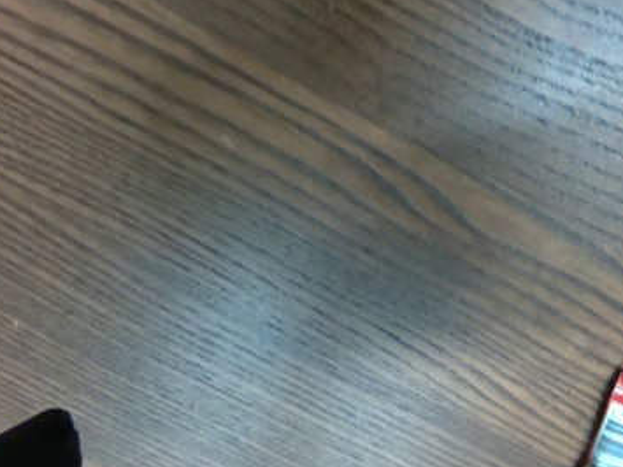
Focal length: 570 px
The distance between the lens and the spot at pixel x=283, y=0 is 15 centimeters.
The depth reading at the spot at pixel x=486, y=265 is 17 centimeters.
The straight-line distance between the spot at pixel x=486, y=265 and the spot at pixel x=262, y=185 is 7 centimeters.
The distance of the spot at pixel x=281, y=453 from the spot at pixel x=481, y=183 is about 12 centimeters.
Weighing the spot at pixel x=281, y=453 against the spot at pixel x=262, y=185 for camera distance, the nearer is the spot at pixel x=262, y=185.
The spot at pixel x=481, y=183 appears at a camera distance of 16 centimeters.
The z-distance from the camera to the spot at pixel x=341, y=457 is 20 centimeters.
